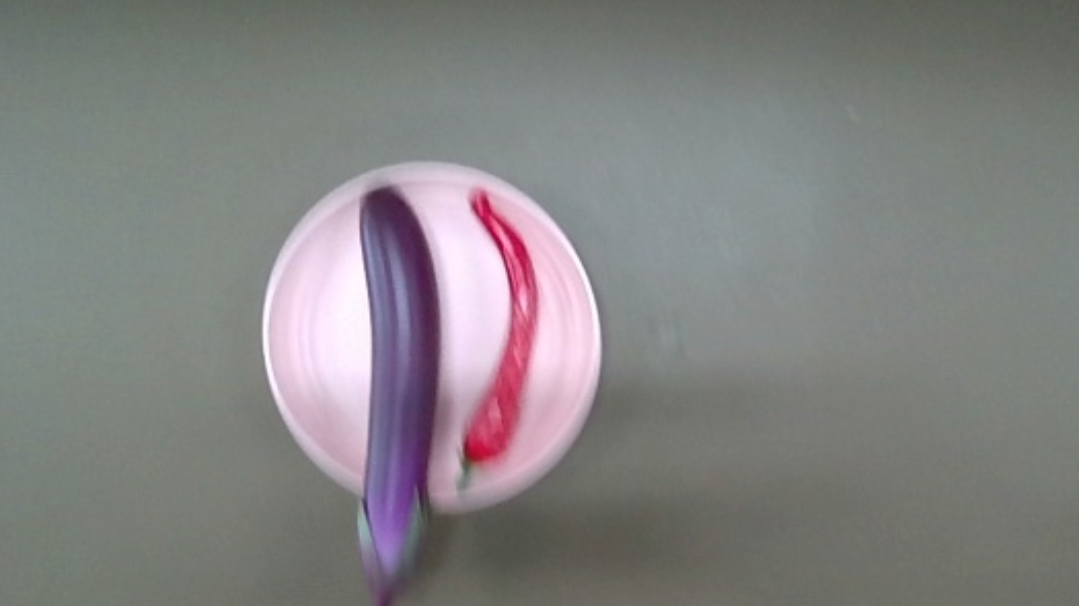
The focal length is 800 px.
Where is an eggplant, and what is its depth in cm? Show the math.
Location: (397, 255)
Edge pixels: (398, 594), (401, 196)
Span in the image = √((401 − 398)² + (594 − 196)²) = 398 px
True span ≈ 23.0 cm
Depth = focal length × true span / span in the image = 800 × 23.0 / 398 = 46.2 cm
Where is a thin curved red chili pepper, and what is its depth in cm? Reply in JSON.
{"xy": [488, 432], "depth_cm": 48.3}
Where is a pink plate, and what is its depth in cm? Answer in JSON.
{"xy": [315, 313], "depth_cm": 48.0}
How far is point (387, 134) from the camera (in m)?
0.477
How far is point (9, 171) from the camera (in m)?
0.481
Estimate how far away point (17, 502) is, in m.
0.504
